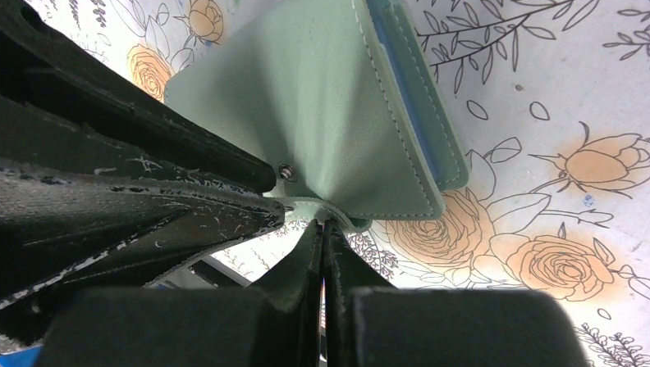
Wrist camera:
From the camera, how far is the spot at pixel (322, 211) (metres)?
0.136 metres
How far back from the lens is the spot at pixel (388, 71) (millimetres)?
91 millimetres
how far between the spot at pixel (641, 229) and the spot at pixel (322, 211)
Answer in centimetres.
9.6 centimetres
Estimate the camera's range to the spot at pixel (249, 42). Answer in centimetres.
11.0 centimetres
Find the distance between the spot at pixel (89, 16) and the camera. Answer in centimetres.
17.4 centimetres
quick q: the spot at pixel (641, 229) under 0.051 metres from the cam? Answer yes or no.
no
